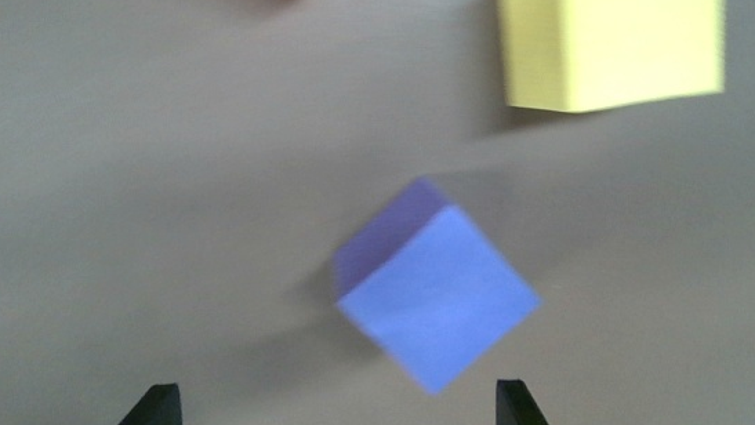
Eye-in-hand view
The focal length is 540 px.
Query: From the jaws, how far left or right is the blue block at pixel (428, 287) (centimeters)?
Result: right by 3.3 centimeters
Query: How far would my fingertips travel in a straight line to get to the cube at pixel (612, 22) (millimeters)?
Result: 161 millimeters
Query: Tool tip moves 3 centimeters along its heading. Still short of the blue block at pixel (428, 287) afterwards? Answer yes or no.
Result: yes
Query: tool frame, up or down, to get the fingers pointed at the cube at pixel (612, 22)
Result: up
